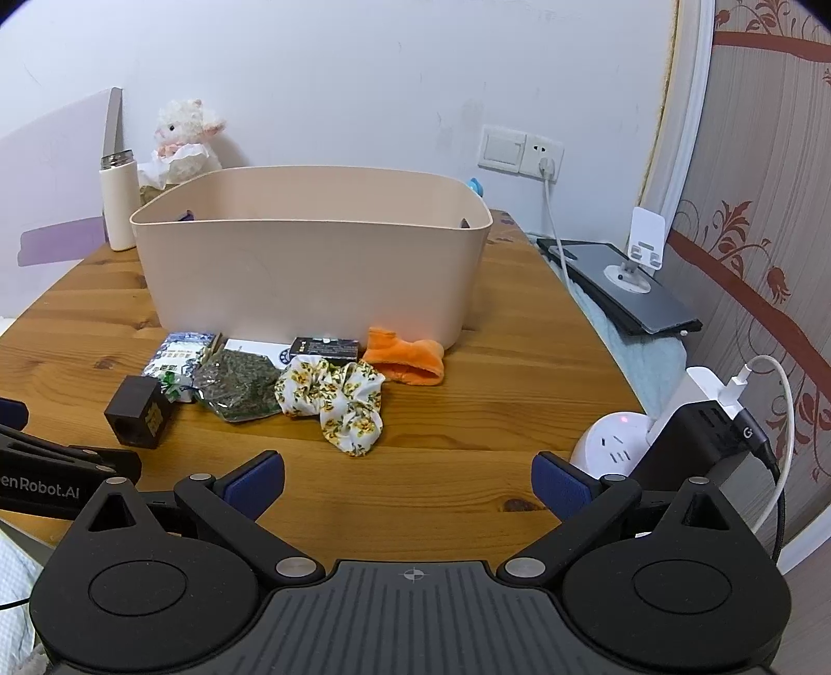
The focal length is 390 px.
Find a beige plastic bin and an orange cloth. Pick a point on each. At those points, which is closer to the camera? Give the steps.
Beige plastic bin: at (284, 254), depth ≈ 25.7 cm
Orange cloth: at (416, 362), depth ≈ 28.9 cm
Depths: 25.7 < 28.9
Closer to the camera: beige plastic bin
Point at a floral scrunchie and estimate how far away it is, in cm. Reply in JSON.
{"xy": [344, 394], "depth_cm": 25.7}
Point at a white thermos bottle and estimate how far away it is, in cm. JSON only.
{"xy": [119, 174], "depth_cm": 38.5}
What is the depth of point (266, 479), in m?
0.110
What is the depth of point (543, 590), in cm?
5.1
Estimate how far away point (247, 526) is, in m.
0.068
